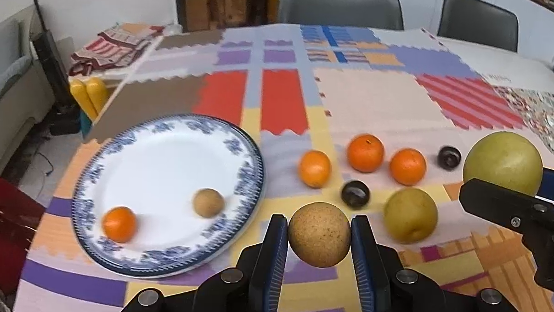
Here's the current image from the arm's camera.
Q1. One statement says the small orange @ 407,165 is right of the image centre; another says it is left. Which should be accepted, the second or the first?
Options: the first | the second
A1. the first

Q2. If the blue-rimmed plate @ 152,170 were knocked straight sideways toward the closer of the photo's left and right edges, which edge would it head for, right or left?
Options: left | right
A2. left

Q3. In a top-bottom mirrored copy of this photo, which side shows the small orange @ 407,165, left or right?
Options: right | left
A3. right

